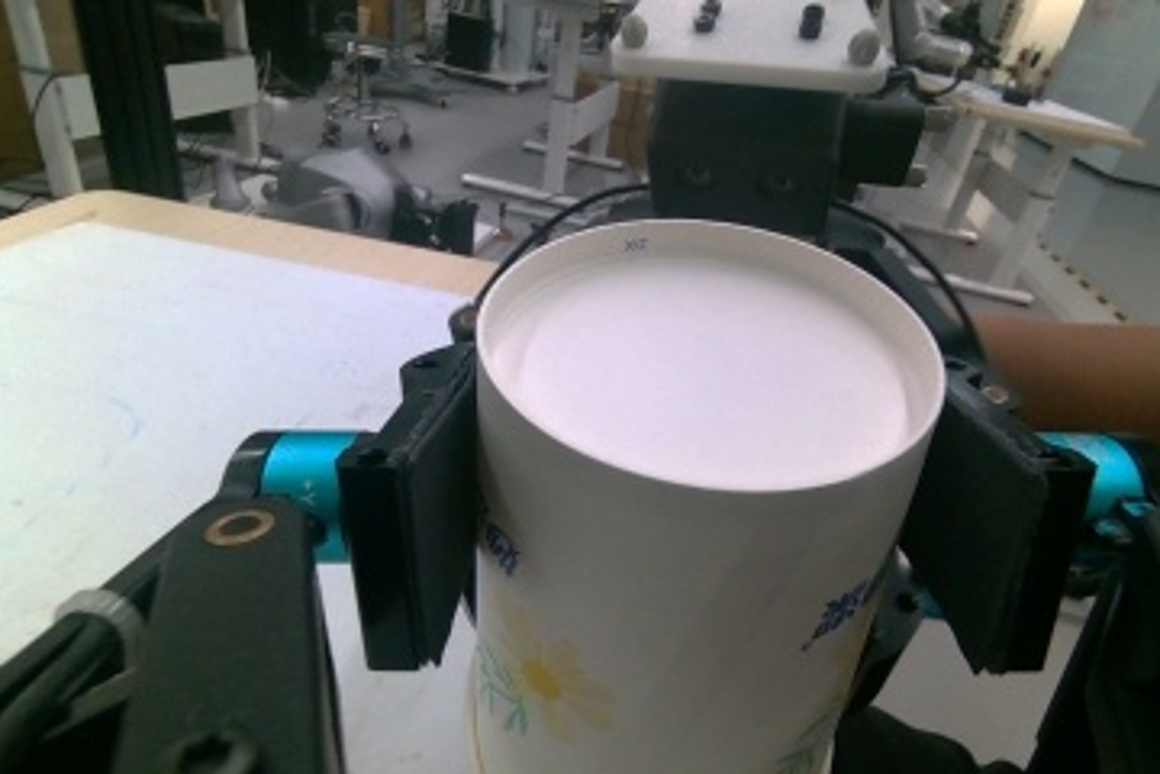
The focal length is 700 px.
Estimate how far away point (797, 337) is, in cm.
9.5
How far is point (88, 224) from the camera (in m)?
0.519
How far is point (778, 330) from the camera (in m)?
0.095
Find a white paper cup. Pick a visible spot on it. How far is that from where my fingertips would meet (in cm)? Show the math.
Where the fingertips would meet: pixel (678, 432), depth ≈ 11.4 cm
White paper cup: pixel (710, 391), depth ≈ 8.6 cm
Forward = object depth − fingertip depth = 8.6 − 11.4 = -2.8 cm
Right of the fingertips ≈ 0.2 cm
Down from the fingertips ≈ -0.7 cm
Straight-line distance = √(forward² + right² + down²) = √((-2.8)² + 0.2² + (-0.7)²) = 2.9 cm
